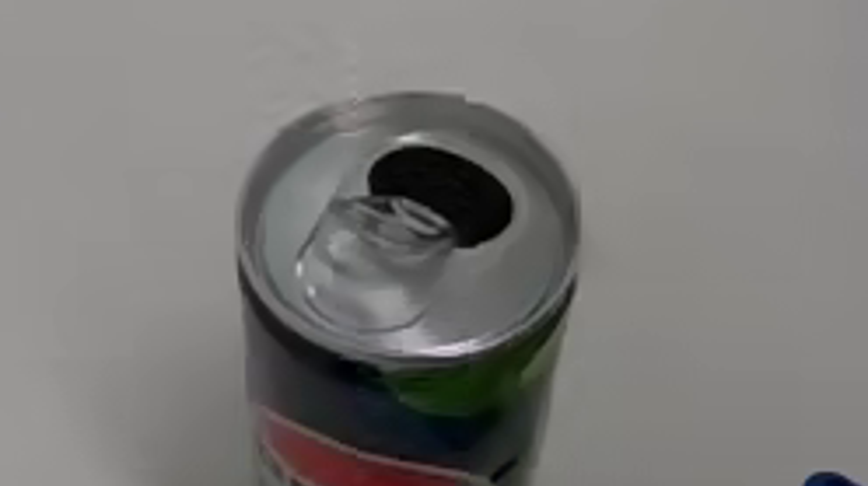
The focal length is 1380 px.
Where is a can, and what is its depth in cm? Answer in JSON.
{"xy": [404, 309], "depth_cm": 19.9}
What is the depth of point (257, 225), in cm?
20.9
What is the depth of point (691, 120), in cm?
35.9
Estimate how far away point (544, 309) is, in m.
0.197
